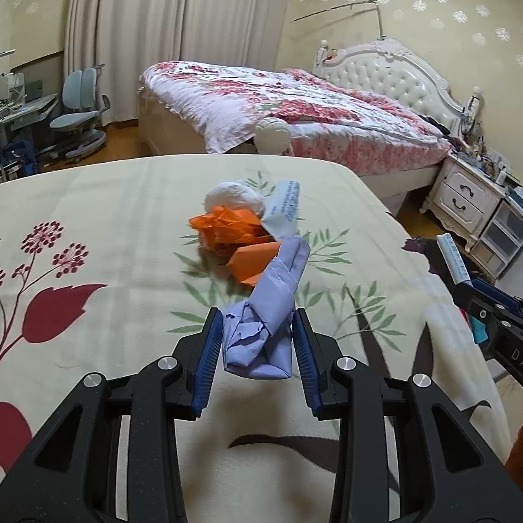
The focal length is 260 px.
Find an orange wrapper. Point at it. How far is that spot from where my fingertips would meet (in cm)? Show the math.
Where the fingertips would meet: pixel (258, 319), depth ≈ 13.1 cm
Orange wrapper: pixel (224, 230), depth ≈ 19.0 cm
Forward = object depth - fingertip depth = 19.0 - 13.1 = 5.9 cm
Right of the fingertips ≈ -2.6 cm
Down from the fingertips ≈ -5.2 cm
Straight-line distance = √(forward² + right² + down²) = √(5.9² + (-2.6)² + (-5.2)²) = 8.3 cm
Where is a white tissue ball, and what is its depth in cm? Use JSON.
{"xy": [233, 196], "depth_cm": 22.7}
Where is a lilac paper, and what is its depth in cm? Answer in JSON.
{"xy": [256, 324], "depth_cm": 10.4}
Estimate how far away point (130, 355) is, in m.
0.14
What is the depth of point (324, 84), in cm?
188.7
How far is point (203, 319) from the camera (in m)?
0.17
